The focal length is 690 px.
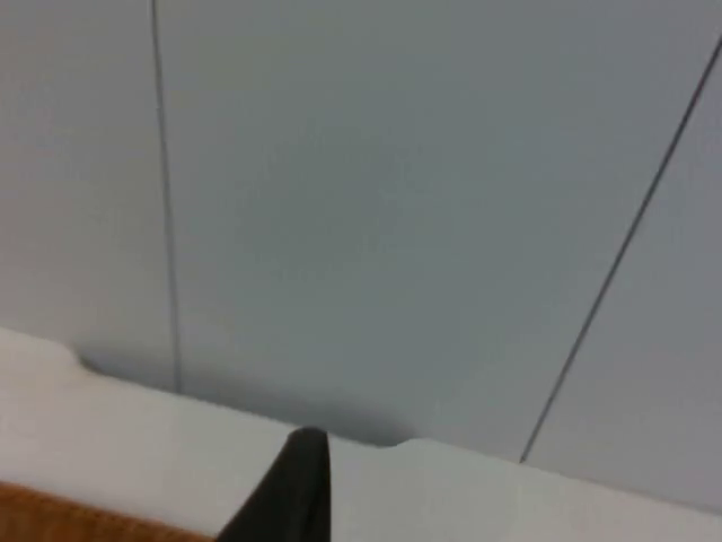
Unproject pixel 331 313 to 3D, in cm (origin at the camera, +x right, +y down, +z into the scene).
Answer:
(-2.9, 2.3, 69.2)

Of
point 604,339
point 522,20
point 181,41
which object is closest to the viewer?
point 522,20

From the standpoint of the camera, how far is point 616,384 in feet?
2.170

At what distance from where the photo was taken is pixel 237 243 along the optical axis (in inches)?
26.16

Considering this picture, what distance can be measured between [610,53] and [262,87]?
26.3cm

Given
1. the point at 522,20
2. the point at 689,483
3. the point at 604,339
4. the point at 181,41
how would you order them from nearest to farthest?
the point at 522,20, the point at 181,41, the point at 604,339, the point at 689,483

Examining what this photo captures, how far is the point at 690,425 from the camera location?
0.672 m

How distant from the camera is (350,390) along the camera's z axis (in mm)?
759

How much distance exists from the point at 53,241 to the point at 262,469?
32.2 centimetres

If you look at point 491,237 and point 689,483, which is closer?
point 491,237

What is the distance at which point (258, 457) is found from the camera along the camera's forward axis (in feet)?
2.400

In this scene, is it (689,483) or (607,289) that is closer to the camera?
(607,289)

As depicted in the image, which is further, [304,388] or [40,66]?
[304,388]

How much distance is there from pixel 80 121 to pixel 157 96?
0.285 ft

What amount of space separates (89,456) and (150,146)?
1.064ft

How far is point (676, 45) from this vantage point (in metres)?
0.463

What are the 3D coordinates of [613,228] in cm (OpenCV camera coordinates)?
(20.4, -5.0, 55.8)

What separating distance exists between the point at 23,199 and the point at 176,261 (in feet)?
0.537

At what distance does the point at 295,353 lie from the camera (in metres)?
0.743

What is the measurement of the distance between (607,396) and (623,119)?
29.1cm

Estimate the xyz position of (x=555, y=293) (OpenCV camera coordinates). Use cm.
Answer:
(17.4, 0.2, 61.1)

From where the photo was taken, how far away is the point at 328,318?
699 mm

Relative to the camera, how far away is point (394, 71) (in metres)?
0.522
